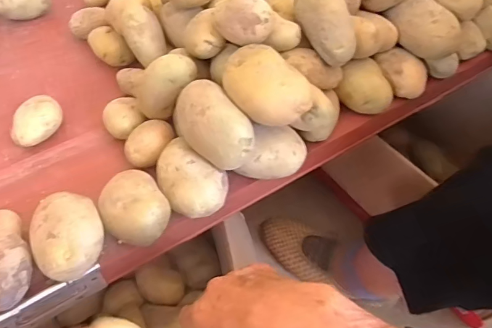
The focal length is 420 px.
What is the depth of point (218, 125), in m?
0.38
